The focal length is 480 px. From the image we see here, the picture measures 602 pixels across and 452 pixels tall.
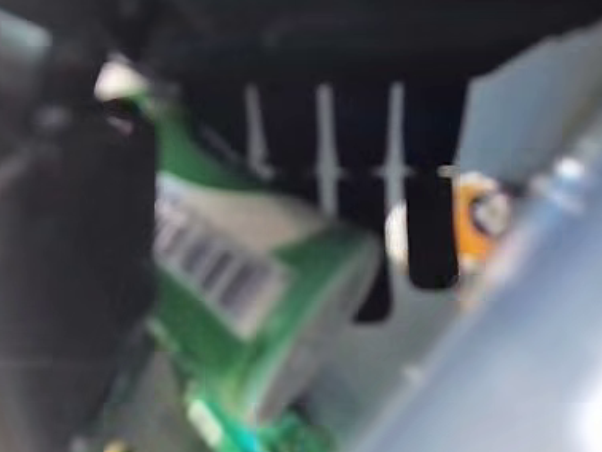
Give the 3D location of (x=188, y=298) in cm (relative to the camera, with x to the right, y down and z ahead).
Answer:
(-2.1, 1.4, 9.6)

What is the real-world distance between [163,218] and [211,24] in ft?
0.14

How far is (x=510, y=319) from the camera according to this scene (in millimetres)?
88

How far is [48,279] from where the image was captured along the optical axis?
7.2cm

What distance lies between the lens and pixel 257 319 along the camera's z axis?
90mm

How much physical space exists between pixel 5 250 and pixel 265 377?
4.3 cm

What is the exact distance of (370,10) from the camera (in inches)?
2.77

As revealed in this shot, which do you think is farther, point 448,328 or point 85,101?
point 448,328

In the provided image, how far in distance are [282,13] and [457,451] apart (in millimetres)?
92

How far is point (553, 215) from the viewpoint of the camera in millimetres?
80

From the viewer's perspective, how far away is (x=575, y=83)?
76mm

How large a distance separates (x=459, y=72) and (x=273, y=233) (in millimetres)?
47

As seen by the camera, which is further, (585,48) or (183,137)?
(183,137)

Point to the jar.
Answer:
(257,268)

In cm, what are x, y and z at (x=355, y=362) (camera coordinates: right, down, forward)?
(1.1, 2.7, 9.9)

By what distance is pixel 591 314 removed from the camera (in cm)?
8.0

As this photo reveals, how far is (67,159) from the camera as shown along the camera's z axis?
0.217ft
